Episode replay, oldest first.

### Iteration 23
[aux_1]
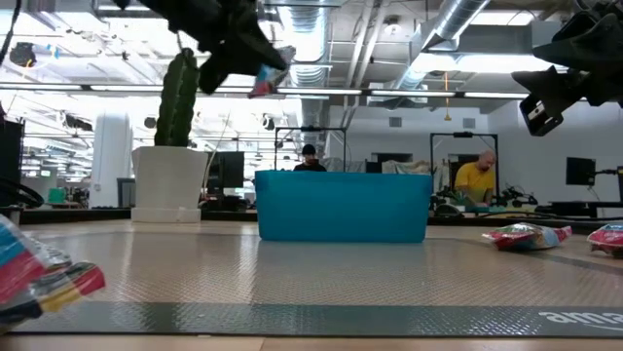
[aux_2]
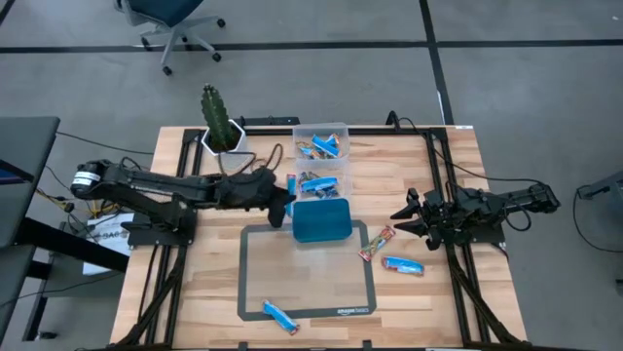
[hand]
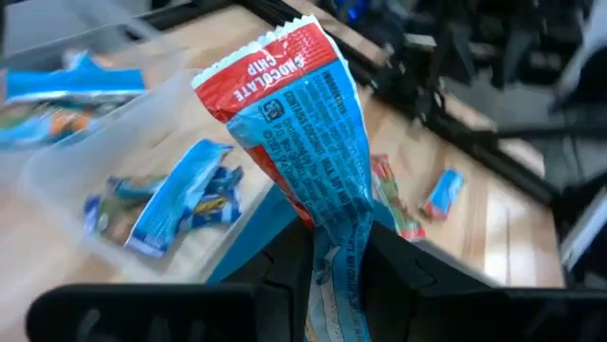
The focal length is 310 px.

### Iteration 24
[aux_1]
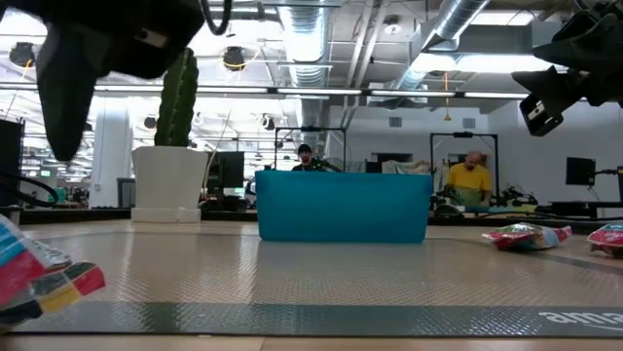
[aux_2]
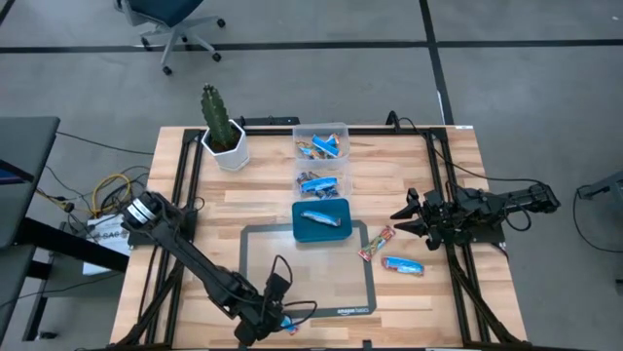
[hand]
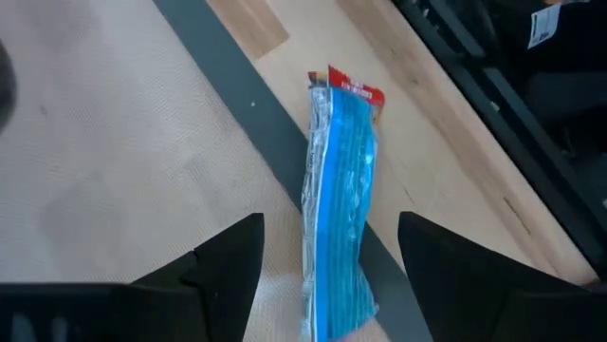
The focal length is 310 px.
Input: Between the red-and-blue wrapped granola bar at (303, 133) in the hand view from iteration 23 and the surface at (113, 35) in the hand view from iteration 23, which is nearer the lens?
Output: The red-and-blue wrapped granola bar at (303, 133) in the hand view from iteration 23 sits closer.
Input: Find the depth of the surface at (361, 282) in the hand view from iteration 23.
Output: Estimated at 0.089 m.
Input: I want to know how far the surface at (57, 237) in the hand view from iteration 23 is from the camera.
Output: I'd estimate 0.253 m.
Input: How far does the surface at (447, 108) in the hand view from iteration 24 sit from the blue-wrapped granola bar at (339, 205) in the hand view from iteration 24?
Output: I'd say 0.080 m.
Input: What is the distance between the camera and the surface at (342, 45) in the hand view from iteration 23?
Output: Estimated at 0.631 m.
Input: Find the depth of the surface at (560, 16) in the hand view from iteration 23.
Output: I'd estimate 0.326 m.
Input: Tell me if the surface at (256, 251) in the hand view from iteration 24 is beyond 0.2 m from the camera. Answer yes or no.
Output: no
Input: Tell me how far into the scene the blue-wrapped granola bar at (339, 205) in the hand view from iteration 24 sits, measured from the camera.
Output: I'd estimate 0.130 m.
